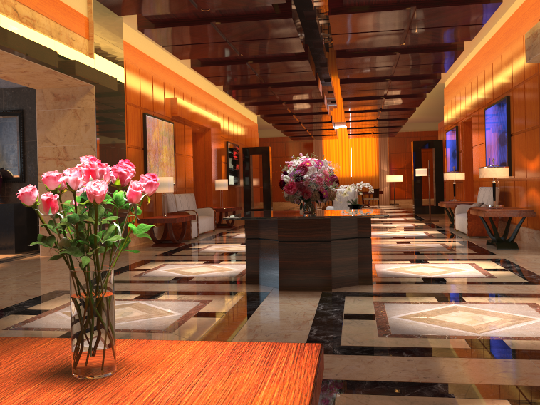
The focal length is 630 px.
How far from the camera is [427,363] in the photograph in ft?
12.1

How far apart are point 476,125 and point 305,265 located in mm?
9957

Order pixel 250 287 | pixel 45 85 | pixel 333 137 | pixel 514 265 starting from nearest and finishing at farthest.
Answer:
1. pixel 250 287
2. pixel 514 265
3. pixel 45 85
4. pixel 333 137

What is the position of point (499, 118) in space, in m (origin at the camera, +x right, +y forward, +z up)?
(4.36, 12.29, 1.61)

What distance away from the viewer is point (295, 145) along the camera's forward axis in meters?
34.0

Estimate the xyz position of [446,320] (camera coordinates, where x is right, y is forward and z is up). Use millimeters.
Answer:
(1321, 4840, -885)

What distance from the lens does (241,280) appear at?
23.2ft

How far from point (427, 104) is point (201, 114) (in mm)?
11935

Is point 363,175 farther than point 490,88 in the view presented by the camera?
Yes

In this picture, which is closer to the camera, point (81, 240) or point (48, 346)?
point (81, 240)

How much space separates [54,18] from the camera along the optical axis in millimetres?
8798

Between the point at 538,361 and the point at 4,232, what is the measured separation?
9.15m

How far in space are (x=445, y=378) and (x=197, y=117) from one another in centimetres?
1354

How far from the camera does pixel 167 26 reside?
8.64 meters

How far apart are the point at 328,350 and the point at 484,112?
1118cm

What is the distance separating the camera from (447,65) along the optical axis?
40.3 ft

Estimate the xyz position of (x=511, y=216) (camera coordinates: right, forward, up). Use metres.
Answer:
(3.58, 9.61, -0.20)

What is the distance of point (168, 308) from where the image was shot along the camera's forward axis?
5482 millimetres

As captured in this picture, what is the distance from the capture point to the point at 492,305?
5.40 metres

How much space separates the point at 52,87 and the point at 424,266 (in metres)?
6.36

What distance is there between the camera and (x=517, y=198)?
444 inches

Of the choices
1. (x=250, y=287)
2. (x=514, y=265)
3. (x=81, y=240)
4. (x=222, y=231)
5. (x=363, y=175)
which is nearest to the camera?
(x=81, y=240)
